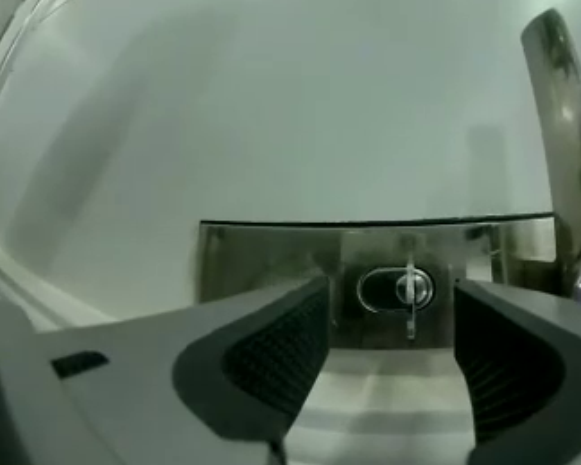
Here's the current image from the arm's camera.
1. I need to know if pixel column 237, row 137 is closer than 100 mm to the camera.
No.
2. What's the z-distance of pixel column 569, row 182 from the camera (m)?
0.063 m.
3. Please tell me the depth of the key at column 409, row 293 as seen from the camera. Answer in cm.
13.6 cm.
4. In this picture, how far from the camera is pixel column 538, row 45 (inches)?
2.5 in.
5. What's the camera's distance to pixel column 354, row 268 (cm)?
15.0 cm.
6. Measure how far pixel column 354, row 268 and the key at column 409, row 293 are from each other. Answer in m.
0.033 m.
